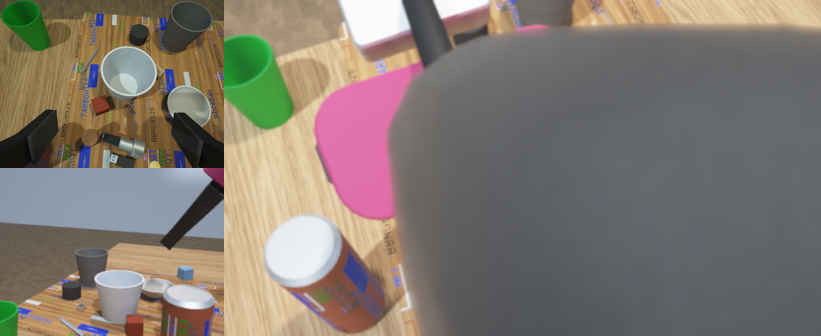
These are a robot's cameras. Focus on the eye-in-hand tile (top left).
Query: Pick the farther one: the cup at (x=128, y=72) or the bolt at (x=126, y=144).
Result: The cup.
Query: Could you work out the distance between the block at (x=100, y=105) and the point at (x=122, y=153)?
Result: 92 millimetres.
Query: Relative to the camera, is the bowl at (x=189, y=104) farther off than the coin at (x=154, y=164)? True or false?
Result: True.
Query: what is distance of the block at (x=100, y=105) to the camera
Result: 249 millimetres.
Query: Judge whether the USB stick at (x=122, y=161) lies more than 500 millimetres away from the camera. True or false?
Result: False.
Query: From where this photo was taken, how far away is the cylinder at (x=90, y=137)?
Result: 181 millimetres.
